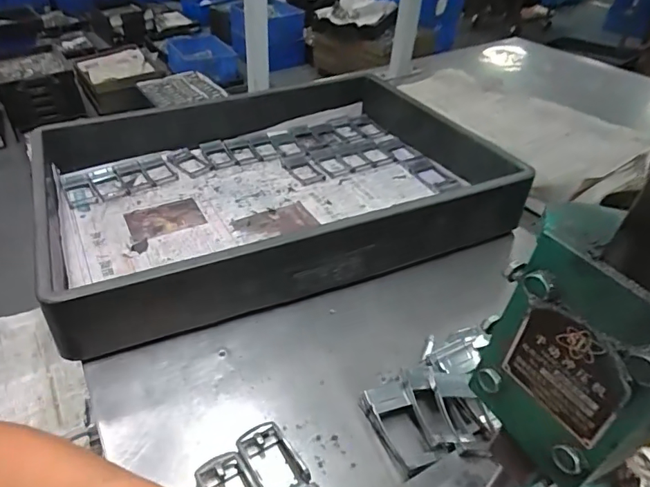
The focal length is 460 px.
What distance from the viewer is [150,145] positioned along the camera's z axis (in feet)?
2.156

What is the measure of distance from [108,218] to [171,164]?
0.143m

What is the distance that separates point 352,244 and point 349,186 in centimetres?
19.6

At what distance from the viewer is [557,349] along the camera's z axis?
0.173 metres

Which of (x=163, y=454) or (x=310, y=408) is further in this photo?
(x=310, y=408)

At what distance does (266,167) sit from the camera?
67.9 centimetres

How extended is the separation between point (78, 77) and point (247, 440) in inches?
94.99

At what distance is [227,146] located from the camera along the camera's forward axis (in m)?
0.707

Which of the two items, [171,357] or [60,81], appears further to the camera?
[60,81]

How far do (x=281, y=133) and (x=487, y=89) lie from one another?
0.438 m

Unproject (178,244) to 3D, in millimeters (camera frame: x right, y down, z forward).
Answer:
(-175, 2, 533)

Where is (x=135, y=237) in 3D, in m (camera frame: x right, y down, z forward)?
(-0.225, -0.007, 0.523)

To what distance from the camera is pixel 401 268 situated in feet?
1.747

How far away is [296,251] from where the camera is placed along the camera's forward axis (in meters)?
0.441

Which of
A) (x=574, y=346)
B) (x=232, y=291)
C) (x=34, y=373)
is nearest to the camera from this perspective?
(x=574, y=346)

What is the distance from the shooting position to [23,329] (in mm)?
647

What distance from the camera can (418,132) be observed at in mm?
711

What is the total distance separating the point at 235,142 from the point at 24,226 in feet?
5.092

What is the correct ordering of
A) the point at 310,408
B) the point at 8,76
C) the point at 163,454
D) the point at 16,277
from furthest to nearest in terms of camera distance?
the point at 8,76
the point at 16,277
the point at 310,408
the point at 163,454

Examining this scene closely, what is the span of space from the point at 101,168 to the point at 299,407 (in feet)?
1.459

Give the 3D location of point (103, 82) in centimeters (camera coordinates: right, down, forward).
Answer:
(-111.2, -80.7, 221.2)

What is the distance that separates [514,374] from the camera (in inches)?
7.64
